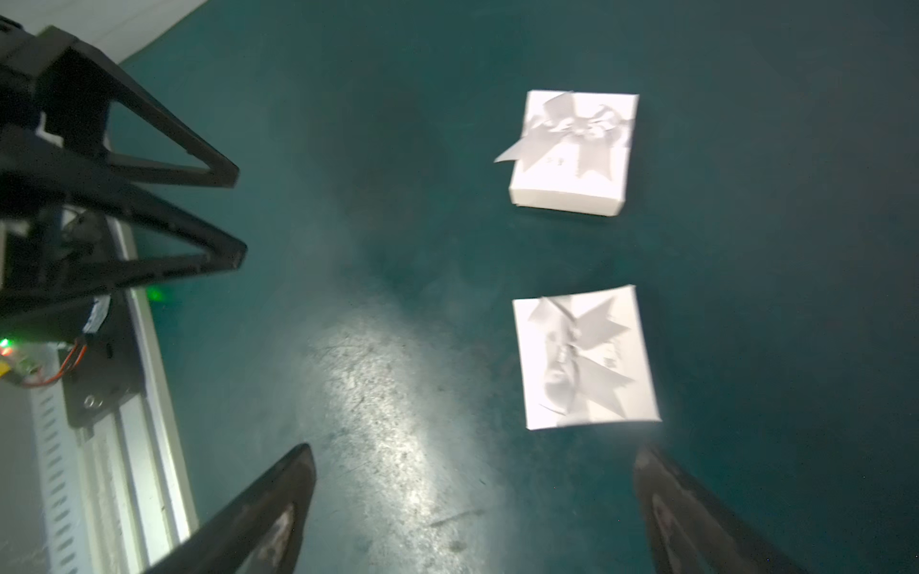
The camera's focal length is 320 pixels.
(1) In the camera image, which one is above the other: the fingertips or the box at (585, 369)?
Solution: the box at (585, 369)
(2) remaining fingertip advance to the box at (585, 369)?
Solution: 9.6 centimetres
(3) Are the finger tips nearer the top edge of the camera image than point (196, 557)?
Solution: yes
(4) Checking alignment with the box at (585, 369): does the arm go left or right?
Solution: right
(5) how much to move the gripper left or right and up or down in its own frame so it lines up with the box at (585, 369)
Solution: 7.3 centimetres right, 4.9 centimetres down
